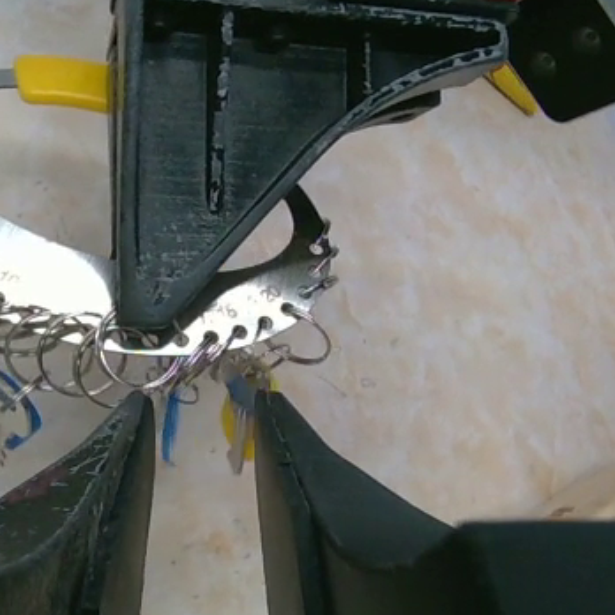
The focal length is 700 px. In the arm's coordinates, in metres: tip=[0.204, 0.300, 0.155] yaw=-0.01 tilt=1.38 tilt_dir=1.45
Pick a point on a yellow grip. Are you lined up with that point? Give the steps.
Yellow grip: pixel (52, 80)
Spot straight below the gripper: (7, 518)
Offset right in the image ≈ -0.036 m (measured in the arm's xy plane; from this camera angle, the point appears right of the landing spot)
Offset up in the image ≈ 0.106 m
Image right, in the arm's axes = (cos(yaw), sin(yaw)) = (cos(-0.01), sin(-0.01)) = (1.000, -0.010)
Image up, in the arm's axes = (-sin(yaw), cos(yaw)) = (0.010, 1.000)
Move = offset right * image right + offset up * image up = -0.036 * (1.000, -0.010) + 0.106 * (0.010, 1.000) = (-0.035, 0.106) m
Goal = tip + move = (0.204, 0.300) + (-0.035, 0.106) = (0.169, 0.406) m
Length of the move = sqrt((-0.035)^2 + 0.106^2) = 0.112 m
Lined up (within 0.02 m)? 0.112 >= 0.02, so no
